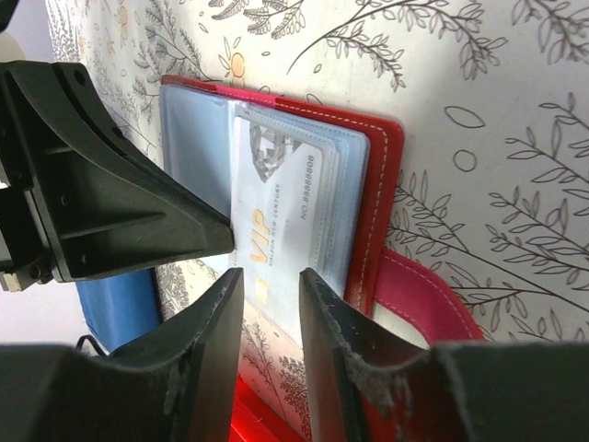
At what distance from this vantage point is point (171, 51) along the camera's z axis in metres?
0.22

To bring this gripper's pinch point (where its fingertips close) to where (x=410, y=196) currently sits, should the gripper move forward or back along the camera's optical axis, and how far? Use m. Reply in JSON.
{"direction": "back", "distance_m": 0.025}

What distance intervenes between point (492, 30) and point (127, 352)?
0.349 feet

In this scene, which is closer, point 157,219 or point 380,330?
point 380,330

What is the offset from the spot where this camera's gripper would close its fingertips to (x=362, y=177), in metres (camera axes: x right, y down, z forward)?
(0.031, -0.034, -0.019)

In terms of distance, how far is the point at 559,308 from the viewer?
3.91 inches

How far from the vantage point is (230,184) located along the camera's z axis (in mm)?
189

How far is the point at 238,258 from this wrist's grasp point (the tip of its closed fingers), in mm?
52

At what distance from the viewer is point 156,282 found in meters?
0.34

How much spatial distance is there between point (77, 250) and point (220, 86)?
0.10m

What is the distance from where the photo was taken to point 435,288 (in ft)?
0.41

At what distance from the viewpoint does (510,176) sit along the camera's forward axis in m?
0.10

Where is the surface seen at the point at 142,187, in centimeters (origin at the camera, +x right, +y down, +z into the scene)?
(-6.9, -1.5, 17.6)

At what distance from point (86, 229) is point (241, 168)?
77 millimetres

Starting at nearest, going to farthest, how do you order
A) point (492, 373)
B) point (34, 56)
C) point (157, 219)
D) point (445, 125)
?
1. point (492, 373)
2. point (445, 125)
3. point (157, 219)
4. point (34, 56)

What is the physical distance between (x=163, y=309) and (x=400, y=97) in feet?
0.95

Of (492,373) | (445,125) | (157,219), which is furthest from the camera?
(157,219)

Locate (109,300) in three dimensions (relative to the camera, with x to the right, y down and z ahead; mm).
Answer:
(-168, 72, 349)

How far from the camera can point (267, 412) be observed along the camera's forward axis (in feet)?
0.73

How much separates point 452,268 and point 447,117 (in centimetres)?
4.3

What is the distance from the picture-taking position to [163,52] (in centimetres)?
22.6

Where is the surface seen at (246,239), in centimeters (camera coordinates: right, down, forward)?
(-2.3, 0.9, 18.7)

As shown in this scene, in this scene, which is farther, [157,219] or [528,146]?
[157,219]

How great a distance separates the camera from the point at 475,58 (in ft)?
0.33

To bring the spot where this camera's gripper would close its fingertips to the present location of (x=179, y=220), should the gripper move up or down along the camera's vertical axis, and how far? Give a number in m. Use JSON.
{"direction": "up", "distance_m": 0.020}

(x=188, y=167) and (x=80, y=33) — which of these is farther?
(x=80, y=33)

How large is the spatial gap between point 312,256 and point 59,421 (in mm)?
127
